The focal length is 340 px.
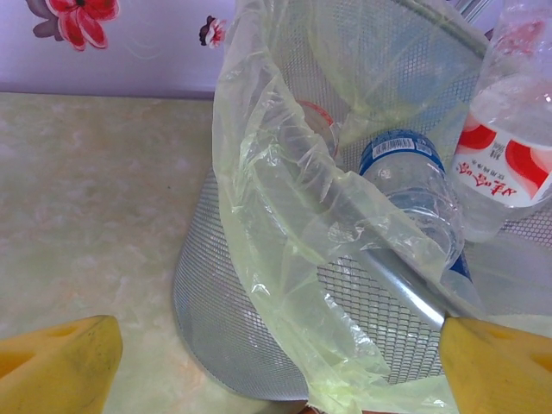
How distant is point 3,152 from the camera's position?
34.6 cm

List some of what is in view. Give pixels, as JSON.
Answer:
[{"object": "blue-label bottle", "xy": [405, 172]}, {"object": "bag liner", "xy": [259, 216]}]

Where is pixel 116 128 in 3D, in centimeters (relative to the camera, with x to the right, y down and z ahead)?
(-19.9, -9.8, 42.1)

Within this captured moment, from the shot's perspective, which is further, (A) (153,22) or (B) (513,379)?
(A) (153,22)

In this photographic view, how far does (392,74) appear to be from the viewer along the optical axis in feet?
0.877

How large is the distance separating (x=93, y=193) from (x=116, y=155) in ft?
0.196

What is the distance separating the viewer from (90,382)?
8.0 cm

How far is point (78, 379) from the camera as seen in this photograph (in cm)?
7.6

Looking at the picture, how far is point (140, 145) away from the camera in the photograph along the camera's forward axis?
0.422 meters

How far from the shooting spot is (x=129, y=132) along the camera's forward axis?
1.399ft

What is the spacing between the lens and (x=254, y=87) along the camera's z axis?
0.110 m

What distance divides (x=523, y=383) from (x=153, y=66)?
0.495m

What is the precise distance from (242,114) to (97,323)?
7.3 centimetres

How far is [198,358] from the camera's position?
0.306 metres

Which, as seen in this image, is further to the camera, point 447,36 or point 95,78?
point 95,78

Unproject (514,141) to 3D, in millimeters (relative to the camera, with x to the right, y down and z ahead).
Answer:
(130, -35, 182)

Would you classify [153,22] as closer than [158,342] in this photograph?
No

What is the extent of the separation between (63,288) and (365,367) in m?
0.286
